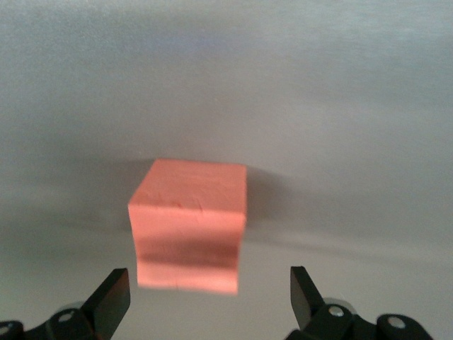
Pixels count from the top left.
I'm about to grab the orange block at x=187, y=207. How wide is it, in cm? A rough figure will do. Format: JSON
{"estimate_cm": 6}
